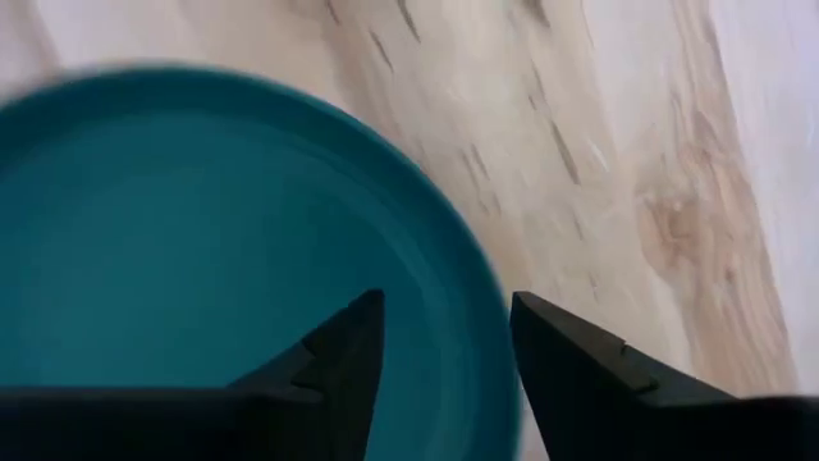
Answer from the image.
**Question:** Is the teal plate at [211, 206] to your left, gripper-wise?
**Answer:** yep

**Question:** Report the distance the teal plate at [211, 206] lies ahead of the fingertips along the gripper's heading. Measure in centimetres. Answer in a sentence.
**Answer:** Along the gripper's pointing direction, the teal plate at [211, 206] lies ahead of the fingertips by 4.1 cm.

